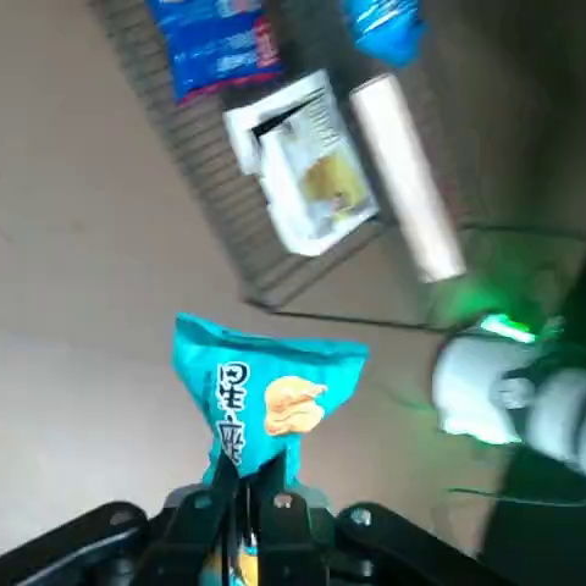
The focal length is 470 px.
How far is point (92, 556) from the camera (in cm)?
9.2
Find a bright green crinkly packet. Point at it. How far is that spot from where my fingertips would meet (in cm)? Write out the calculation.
Where the fingertips would meet: at (256, 460), depth ≈ 15.6 cm
Bright green crinkly packet: at (263, 390), depth ≈ 13.4 cm
Forward = object depth − fingertip depth = 13.4 − 15.6 = -2.2 cm
Right of the fingertips ≈ 0.3 cm
Down from the fingertips ≈ -2.8 cm
Total distance = √(forward² + right² + down²) = √((-2.2)² + 0.3² + (-2.8)²) = 3.6 cm
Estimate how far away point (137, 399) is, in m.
0.47
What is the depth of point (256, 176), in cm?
47.4
